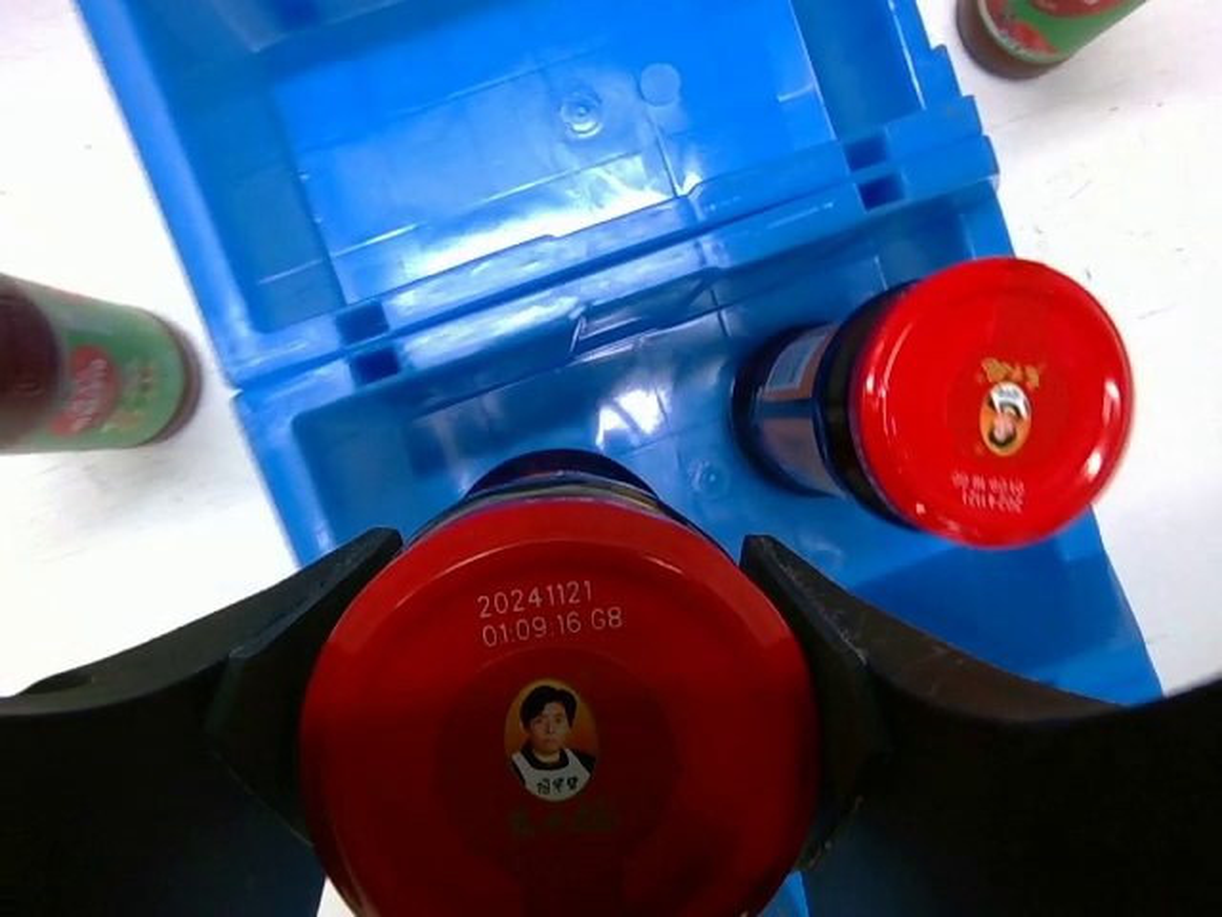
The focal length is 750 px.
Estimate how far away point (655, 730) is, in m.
0.092
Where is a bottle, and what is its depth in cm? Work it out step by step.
Position in the image: (96, 373)
Edge pixels: (100, 302), (100, 447)
Apparent size = 447 - 302 = 145 px
Actual size ≈ 4.7 cm
Distance from the camera = focal length · actual size / apparent size = 750 · 4.7 / 145 = 24.3 cm
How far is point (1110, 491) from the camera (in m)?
0.316
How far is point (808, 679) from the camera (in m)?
0.096
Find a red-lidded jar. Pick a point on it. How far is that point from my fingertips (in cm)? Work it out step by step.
Where the fingertips would meet: pixel (569, 550), depth ≈ 14.9 cm
Red-lidded jar: pixel (558, 717), depth ≈ 9.2 cm
Ahead = object depth - fingertip depth = 9.2 - 14.9 = -5.7 cm
Right of the fingertips ≈ 0.1 cm
Down from the fingertips ≈ 1.4 cm
Straight-line distance = √(ahead² + right² + down²) = √((-5.7)² + 0.1² + 1.4²) = 5.9 cm
